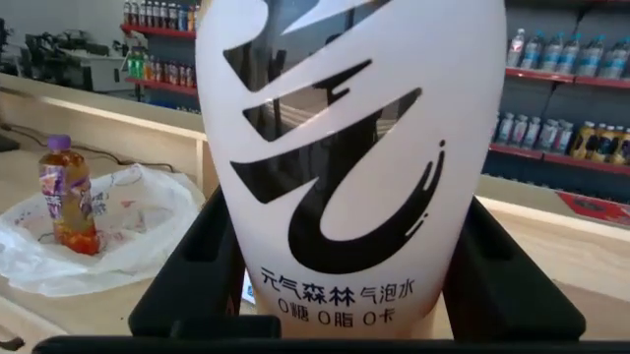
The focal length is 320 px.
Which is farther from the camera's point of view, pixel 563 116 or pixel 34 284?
pixel 563 116

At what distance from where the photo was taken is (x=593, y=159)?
175.8 cm

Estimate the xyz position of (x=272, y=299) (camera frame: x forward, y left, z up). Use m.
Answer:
(0.085, 0.010, -0.032)

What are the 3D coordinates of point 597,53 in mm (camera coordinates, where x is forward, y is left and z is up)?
(1770, -1591, 692)

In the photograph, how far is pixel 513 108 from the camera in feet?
6.684

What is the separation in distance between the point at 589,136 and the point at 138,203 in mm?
2180

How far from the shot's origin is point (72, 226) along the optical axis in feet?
1.701

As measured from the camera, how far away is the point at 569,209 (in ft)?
1.770

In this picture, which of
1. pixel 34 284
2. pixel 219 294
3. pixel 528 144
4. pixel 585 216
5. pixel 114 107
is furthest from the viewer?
pixel 528 144

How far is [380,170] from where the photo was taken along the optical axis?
0.063 meters

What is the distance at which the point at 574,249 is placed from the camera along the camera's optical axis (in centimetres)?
58.2

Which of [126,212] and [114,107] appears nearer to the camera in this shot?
[126,212]

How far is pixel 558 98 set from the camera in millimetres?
1928

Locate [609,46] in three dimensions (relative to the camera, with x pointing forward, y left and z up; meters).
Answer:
(1.796, -1.684, 0.740)

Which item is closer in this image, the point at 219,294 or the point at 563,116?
the point at 219,294

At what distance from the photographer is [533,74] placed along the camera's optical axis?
188.2 centimetres

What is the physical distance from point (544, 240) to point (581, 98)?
1.845 metres

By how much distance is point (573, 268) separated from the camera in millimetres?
597

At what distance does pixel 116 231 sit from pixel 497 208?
694 millimetres

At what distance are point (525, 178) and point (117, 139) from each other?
2222 mm

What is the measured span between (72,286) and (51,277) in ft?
0.086

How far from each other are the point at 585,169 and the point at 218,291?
2469 millimetres

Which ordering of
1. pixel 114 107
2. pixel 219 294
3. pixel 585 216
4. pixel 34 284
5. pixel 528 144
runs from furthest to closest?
pixel 528 144 > pixel 114 107 > pixel 585 216 > pixel 34 284 > pixel 219 294
